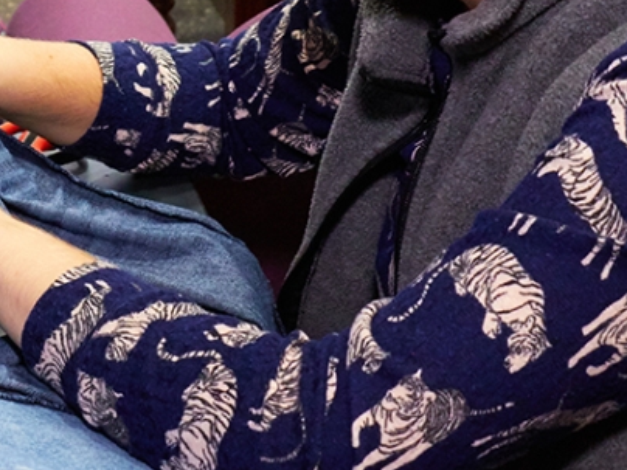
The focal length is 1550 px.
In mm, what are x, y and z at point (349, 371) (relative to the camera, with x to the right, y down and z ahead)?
(19, 74, 860)

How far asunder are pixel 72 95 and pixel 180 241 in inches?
7.8

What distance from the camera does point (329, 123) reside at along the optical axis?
1.36m

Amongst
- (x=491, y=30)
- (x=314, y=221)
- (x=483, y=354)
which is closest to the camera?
(x=483, y=354)

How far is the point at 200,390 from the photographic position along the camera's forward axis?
2.85 feet

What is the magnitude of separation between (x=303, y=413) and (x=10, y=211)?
39 centimetres

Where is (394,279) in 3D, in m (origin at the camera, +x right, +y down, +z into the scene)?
(0.06, 0.03, 1.14)

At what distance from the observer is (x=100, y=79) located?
1.30 m

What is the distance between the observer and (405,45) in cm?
115

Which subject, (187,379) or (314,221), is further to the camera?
(314,221)

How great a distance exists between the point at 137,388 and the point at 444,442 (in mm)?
170

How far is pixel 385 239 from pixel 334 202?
0.05 meters

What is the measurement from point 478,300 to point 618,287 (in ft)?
0.24

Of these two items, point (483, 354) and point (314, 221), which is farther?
point (314, 221)

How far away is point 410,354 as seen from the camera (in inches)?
33.5

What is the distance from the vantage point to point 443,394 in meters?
0.84

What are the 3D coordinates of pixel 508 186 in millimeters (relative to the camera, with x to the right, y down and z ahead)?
(123, -31, 1018)

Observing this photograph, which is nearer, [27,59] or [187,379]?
[187,379]

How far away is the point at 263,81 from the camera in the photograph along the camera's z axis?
1344 mm

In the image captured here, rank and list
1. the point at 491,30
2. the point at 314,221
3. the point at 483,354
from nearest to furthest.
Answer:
the point at 483,354 < the point at 491,30 < the point at 314,221

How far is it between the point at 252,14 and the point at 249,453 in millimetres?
1887

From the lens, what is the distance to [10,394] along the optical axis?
932mm

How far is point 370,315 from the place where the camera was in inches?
34.7
